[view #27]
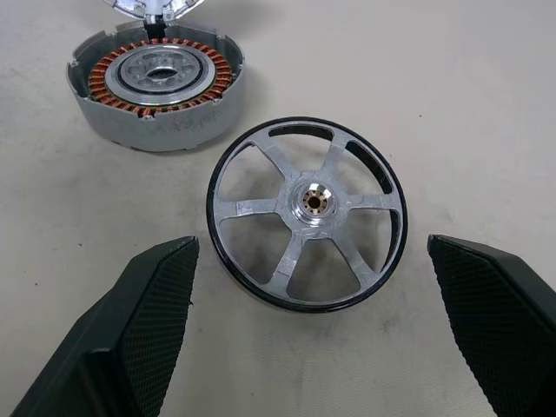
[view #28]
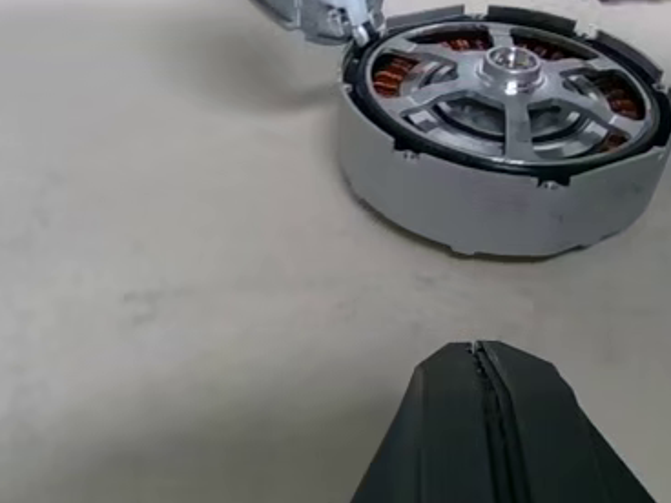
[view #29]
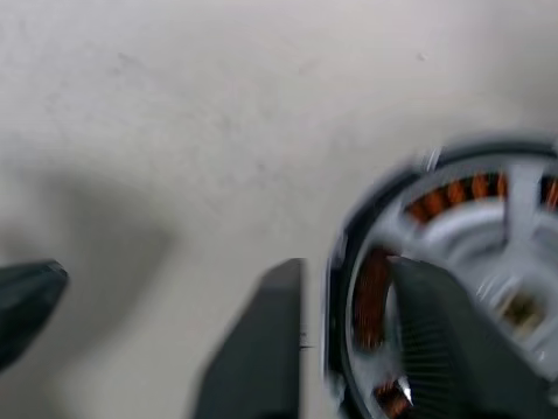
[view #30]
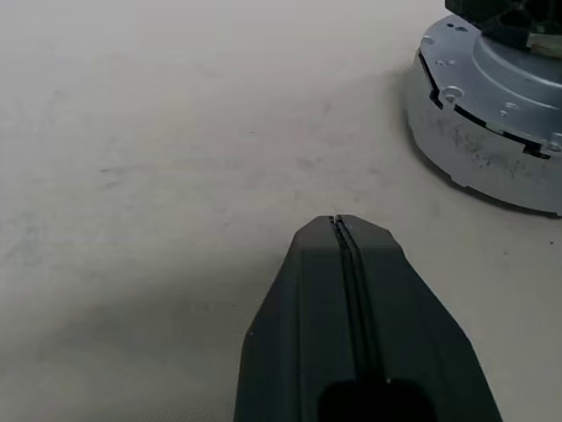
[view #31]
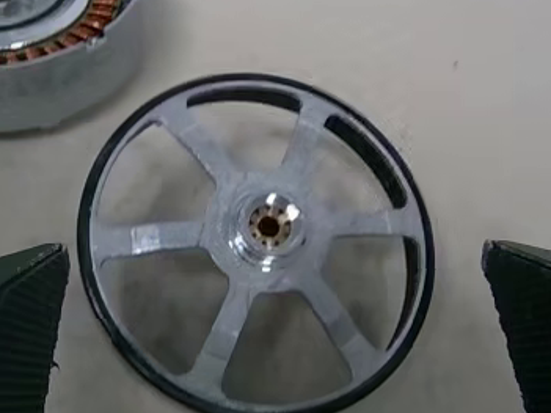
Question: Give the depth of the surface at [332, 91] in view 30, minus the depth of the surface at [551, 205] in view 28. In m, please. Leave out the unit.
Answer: 0.035

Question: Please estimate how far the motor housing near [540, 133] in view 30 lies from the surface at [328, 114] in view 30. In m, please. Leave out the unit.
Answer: 0.077

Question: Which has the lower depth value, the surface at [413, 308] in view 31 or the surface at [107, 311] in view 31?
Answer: surface at [107, 311] in view 31

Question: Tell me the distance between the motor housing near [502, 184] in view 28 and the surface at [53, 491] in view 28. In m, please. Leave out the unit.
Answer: 0.109

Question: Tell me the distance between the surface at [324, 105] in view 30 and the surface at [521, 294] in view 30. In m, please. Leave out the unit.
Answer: 0.100

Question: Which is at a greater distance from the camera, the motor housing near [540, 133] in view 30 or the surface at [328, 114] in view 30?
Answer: surface at [328, 114] in view 30

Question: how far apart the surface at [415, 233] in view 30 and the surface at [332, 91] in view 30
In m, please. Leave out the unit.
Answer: 0.077

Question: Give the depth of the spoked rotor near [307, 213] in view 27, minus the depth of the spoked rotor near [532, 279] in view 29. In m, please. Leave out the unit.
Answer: 0.037

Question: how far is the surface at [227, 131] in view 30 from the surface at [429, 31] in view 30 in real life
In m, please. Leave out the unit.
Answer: 0.085

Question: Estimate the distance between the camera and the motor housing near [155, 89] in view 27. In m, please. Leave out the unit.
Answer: 0.172

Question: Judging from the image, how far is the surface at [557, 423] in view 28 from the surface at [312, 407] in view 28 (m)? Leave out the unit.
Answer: 0.079

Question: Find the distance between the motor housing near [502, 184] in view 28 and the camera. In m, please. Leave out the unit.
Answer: 0.162

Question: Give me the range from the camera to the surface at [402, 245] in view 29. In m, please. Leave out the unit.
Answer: 0.105

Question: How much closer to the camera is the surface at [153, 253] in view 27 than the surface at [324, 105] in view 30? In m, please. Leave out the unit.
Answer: 0.111

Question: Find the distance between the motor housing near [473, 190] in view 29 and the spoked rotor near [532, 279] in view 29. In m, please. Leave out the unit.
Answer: 0.023

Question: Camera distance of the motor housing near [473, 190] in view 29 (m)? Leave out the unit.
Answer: 0.102

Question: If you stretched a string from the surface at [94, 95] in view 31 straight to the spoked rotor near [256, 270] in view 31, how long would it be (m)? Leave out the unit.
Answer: 0.080

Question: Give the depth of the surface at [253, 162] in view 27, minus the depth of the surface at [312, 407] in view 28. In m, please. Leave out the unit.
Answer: 0.033

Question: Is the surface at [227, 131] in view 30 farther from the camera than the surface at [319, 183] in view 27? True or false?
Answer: True

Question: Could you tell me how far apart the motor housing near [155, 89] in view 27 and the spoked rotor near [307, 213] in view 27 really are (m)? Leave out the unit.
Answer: 0.104

